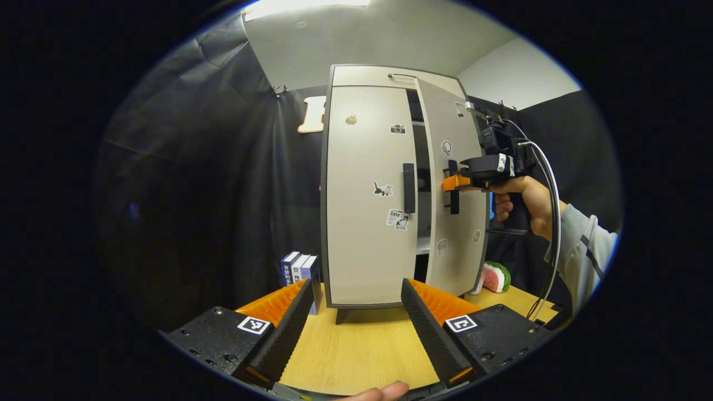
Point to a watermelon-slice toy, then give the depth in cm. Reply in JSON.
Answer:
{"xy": [493, 277], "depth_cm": 56.5}

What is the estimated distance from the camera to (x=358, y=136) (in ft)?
1.55

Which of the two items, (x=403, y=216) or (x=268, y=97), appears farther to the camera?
(x=268, y=97)

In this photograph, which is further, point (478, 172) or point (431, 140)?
point (431, 140)

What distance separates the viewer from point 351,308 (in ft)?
1.54

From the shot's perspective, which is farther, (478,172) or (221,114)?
(221,114)

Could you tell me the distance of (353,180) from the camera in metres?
0.47

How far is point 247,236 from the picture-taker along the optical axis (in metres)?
0.73

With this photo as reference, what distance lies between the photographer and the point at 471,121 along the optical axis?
44.3cm

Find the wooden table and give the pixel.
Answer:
(362, 350)

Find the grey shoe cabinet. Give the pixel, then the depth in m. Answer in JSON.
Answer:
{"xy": [362, 78], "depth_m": 0.481}

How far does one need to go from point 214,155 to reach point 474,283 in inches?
42.71

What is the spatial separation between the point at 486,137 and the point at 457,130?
17.7 cm

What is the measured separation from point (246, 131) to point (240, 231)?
0.54 m

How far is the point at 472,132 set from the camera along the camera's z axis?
1.439 ft

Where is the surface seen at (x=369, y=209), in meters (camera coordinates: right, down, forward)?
(0.033, 0.017, 0.472)

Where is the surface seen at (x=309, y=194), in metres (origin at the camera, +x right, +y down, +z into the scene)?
(-0.253, -0.054, 0.942)

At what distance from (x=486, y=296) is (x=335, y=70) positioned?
122.3 centimetres

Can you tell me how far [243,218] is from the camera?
0.71 metres

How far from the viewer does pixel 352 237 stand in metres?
0.47

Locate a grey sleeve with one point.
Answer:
(585, 262)
